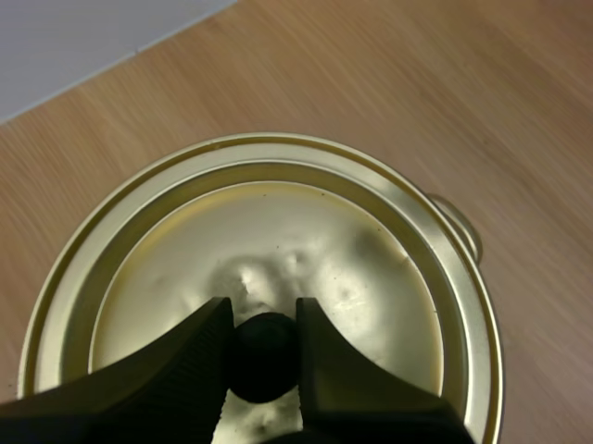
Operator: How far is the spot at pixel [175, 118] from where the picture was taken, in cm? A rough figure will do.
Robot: about 30 cm
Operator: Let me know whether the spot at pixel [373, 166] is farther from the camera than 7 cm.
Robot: yes
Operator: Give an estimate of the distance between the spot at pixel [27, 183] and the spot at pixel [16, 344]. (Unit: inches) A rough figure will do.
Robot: about 5 in
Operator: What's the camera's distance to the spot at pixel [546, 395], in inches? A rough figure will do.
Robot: about 9 in
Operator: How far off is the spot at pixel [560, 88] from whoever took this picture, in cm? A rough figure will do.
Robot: about 31 cm
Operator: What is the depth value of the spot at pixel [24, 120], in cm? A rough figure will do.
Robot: about 30 cm
